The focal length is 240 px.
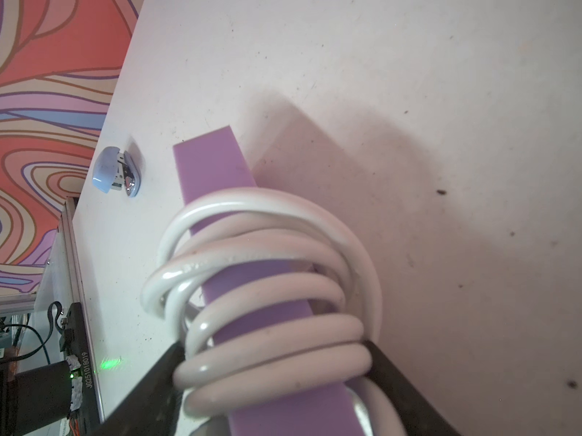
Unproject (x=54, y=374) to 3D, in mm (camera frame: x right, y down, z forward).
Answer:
(-296, 183, 279)

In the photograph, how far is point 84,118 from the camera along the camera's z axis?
37.5 cm

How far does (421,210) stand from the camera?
10.1cm

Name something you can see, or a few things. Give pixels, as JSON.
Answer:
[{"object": "cord", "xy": [272, 294]}]

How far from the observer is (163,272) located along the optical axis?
0.074m

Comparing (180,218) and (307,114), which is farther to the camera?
(307,114)

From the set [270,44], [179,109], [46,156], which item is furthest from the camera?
[46,156]

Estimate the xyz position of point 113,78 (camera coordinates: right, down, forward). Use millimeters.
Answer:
(-286, -209, 367)

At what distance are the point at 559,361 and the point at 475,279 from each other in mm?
27

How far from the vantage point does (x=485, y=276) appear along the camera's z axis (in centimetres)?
9.0

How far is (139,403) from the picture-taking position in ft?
0.201

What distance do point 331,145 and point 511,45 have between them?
0.223 ft

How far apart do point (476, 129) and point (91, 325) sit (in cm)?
43.8

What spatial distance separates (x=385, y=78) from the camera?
0.111 metres

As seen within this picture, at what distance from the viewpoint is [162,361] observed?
0.243ft

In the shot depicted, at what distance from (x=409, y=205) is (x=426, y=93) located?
4.2cm

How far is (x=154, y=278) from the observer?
0.248 feet

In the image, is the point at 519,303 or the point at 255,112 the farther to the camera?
the point at 255,112
